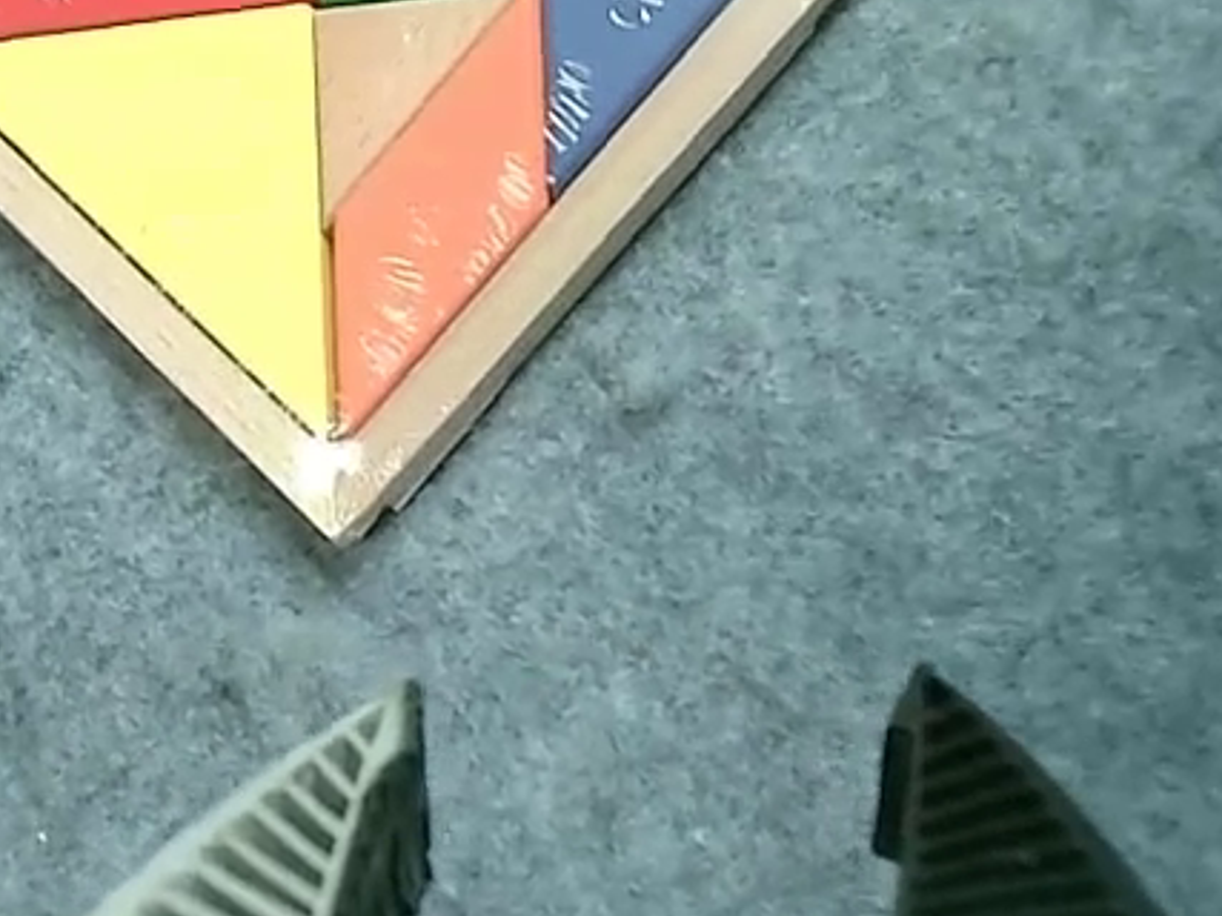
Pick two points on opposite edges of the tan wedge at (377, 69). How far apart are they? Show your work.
True size ≈ 2.4 cm
Endpoints: (316, 17), (418, 104)
Size in the image = √((418 - 316)² + (104 - 17)²) = 134 px
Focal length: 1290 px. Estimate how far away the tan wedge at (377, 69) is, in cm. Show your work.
Depth = focal length × true size / size in the image = 1290 × 2.4 / 134 = 23.1 cm
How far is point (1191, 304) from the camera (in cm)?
20.0
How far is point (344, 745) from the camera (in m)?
0.118
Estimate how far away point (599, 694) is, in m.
0.216
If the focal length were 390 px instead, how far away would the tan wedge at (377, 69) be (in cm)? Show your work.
Depth = focal length × true size / size in the image = 390 × 2.4 / 134 = 7.0 cm
